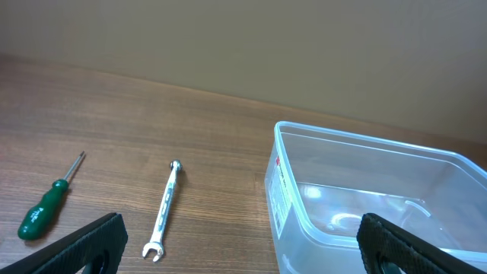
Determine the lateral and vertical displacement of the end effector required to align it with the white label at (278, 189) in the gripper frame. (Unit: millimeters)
Aligning the claw with the white label at (278, 189) in the gripper's own frame takes 38 mm to the right and 100 mm down.

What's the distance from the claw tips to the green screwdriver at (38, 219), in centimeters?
24.9 cm, roughly.

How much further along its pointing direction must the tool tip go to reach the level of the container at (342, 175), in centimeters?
Looks like 24.6 cm.

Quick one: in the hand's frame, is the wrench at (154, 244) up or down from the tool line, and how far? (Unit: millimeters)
The gripper's vertical error to the wrench at (154, 244), expressed in its own frame, is 133 mm down.

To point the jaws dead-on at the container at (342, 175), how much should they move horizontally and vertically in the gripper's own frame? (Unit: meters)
The in-plane displacement from the gripper axis to the container at (342, 175) amounts to 0.152 m to the right and 0.148 m down.

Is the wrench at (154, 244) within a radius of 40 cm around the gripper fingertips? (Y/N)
Y

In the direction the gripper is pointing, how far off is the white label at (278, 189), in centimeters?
Approximately 15.2 cm.

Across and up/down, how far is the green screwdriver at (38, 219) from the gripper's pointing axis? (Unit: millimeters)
Go 200 mm to the left and 104 mm down.

